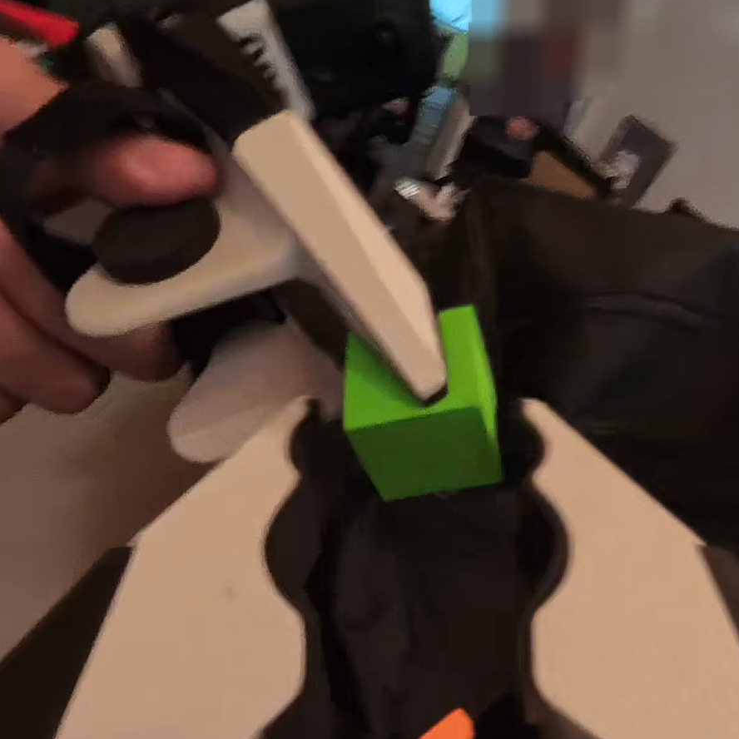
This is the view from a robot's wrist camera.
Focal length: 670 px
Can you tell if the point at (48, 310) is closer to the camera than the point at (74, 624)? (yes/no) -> No.
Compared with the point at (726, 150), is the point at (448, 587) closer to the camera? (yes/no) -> Yes.
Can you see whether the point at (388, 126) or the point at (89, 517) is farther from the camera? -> point at (388, 126)
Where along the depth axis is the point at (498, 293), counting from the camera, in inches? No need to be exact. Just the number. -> 13
